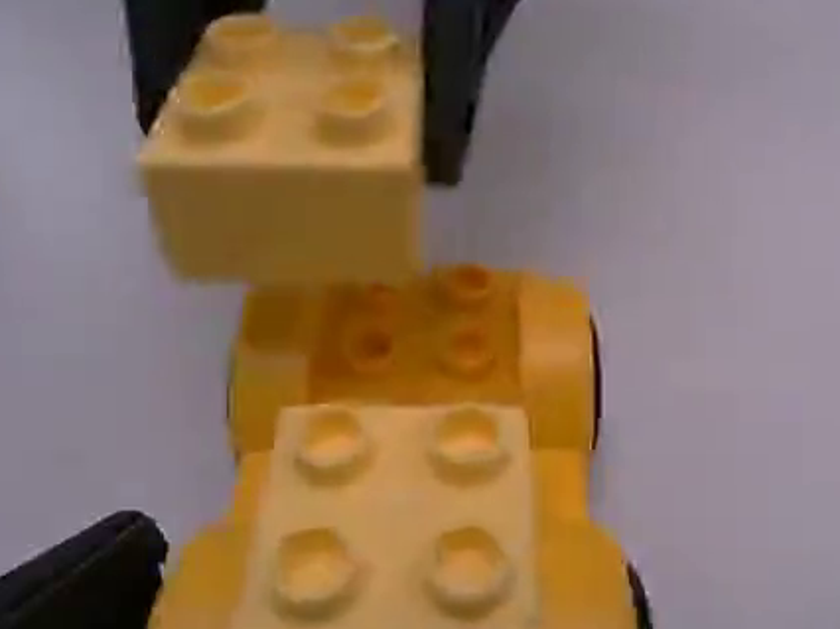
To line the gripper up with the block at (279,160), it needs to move 0.030 m left.
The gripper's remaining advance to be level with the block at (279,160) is 0.016 m.
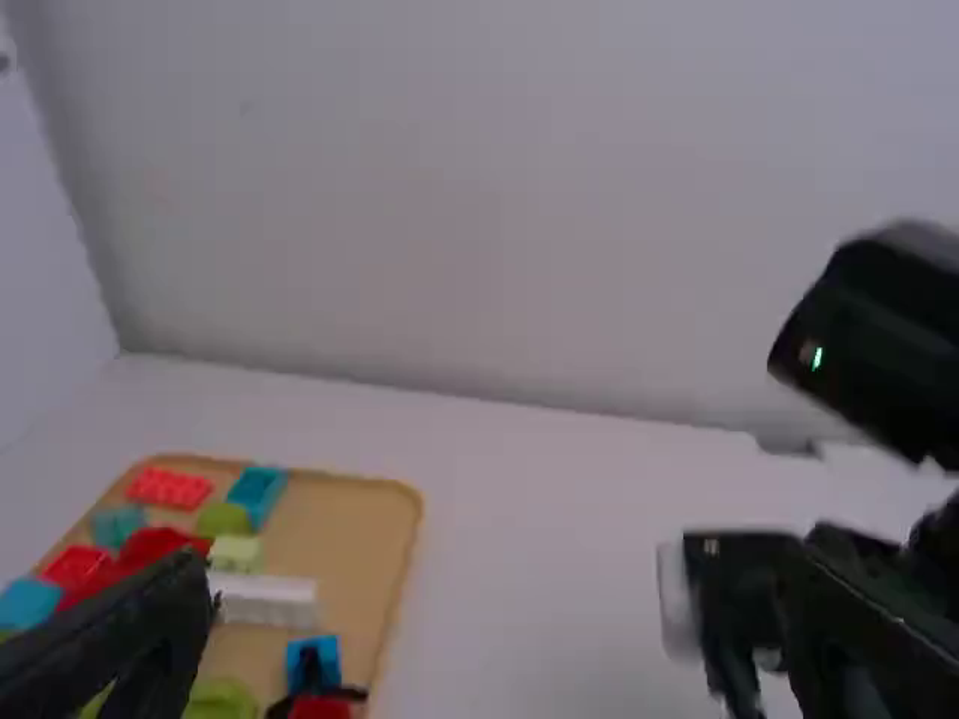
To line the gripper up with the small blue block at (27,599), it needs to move 0.306 m left.
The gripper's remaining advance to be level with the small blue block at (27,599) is 0.204 m.
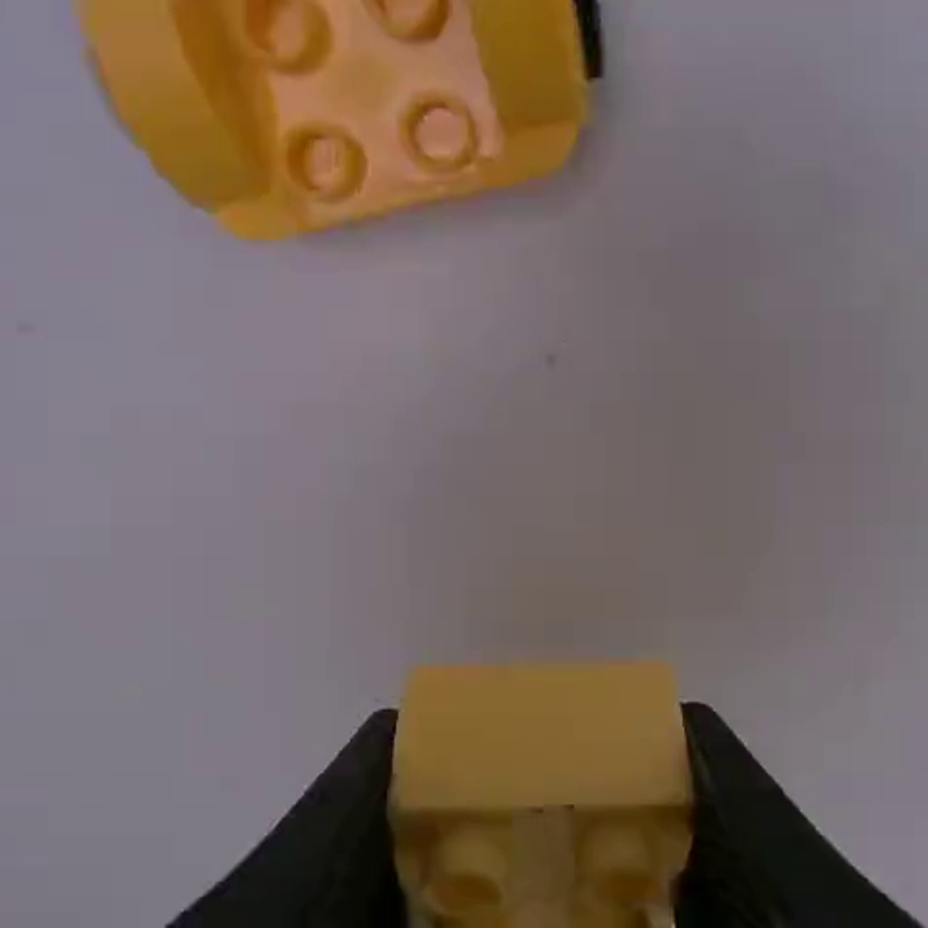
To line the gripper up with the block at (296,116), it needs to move 0.032 m left.
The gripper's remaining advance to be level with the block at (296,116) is 0.034 m.
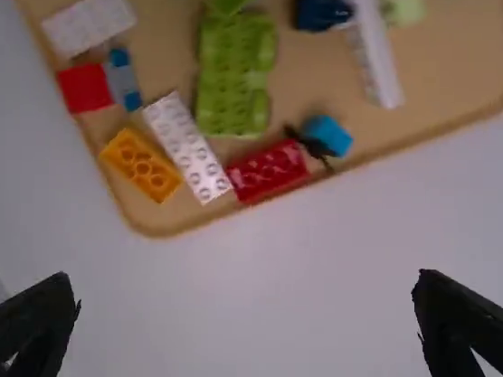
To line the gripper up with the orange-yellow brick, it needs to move 0.095 m left.
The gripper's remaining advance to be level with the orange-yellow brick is 0.188 m.
